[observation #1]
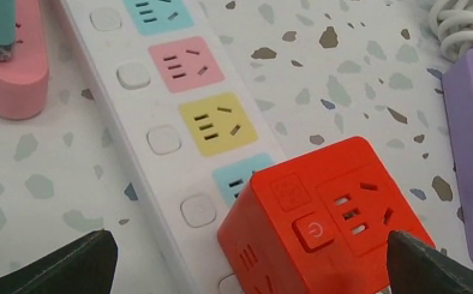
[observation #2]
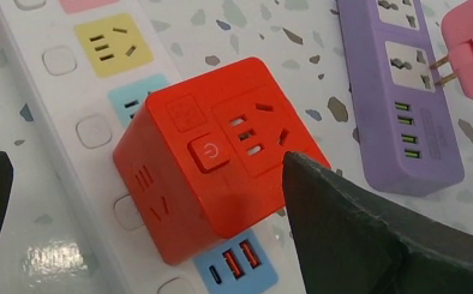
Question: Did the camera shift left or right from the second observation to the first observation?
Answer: Left

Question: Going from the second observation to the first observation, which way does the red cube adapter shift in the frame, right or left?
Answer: Right

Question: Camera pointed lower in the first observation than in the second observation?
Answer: No

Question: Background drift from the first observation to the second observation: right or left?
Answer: Left

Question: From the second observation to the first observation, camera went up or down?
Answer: Up

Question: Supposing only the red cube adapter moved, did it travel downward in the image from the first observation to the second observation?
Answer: No

